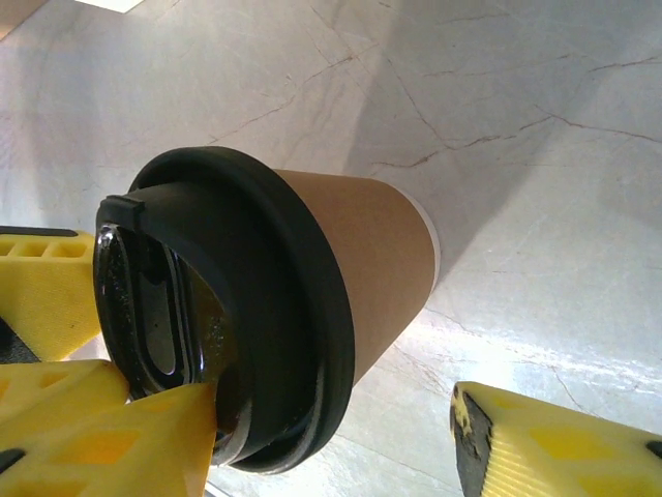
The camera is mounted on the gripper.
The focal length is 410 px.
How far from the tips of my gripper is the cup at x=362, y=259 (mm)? 35
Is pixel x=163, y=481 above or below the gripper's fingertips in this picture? below
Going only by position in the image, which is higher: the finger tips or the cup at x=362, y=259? the cup at x=362, y=259
